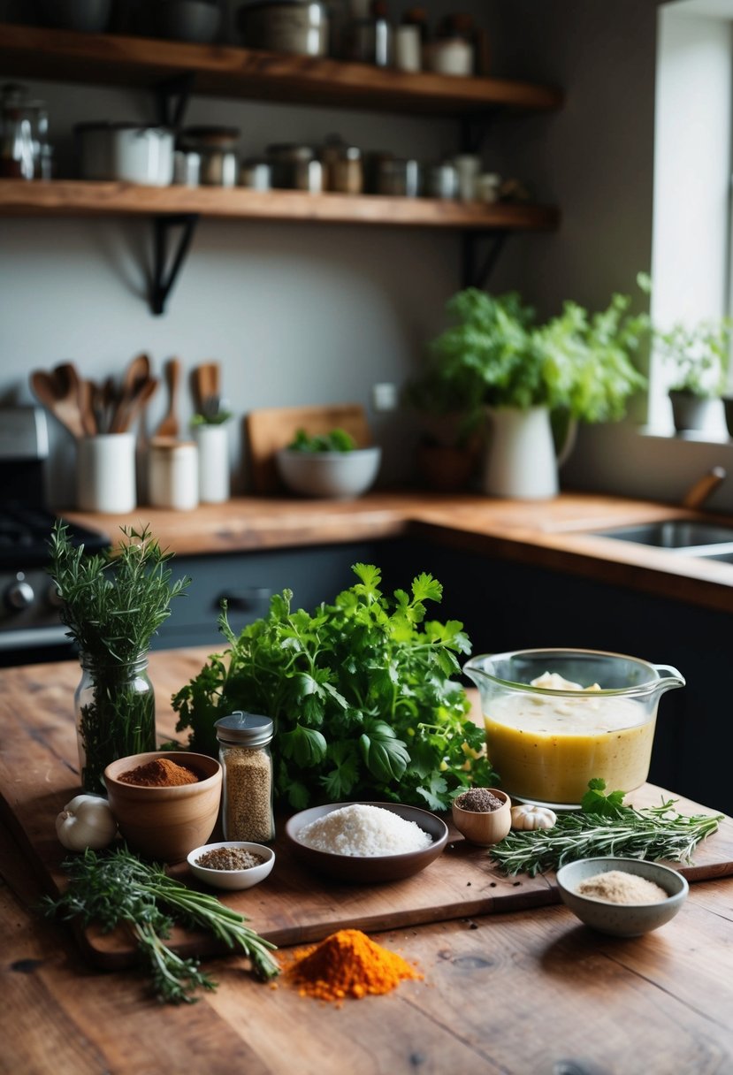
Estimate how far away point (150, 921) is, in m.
1.047
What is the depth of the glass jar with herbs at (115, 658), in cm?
127.5
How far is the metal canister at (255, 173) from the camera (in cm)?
330.5
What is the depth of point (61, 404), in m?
3.324
